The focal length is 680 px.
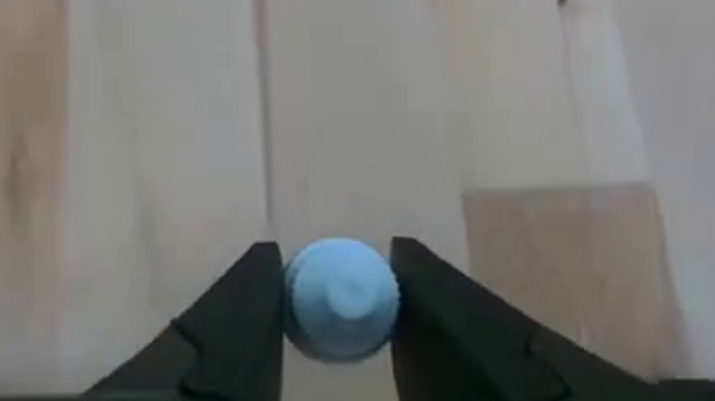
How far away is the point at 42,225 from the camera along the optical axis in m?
0.134

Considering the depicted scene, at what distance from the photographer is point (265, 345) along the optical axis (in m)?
0.075

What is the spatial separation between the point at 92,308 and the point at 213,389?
0.266 feet

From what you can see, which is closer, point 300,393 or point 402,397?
point 402,397

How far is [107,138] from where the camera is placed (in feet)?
0.461

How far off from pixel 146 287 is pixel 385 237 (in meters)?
0.051

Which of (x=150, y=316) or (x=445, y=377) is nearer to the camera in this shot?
(x=445, y=377)

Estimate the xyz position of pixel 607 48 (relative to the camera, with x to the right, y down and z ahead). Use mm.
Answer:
(60, -37, 170)

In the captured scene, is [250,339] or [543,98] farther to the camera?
[543,98]

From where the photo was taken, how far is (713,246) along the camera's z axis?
0.532ft

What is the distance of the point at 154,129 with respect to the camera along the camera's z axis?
0.469ft

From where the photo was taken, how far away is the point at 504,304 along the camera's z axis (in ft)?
0.278

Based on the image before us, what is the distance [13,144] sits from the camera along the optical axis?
0.136m

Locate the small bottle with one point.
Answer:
[337, 296]

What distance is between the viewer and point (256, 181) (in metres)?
0.145

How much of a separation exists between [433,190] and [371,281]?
0.064 metres

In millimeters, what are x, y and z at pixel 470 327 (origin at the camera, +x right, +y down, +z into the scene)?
(12, 14, 77)

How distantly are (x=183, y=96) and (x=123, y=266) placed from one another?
1.56 inches
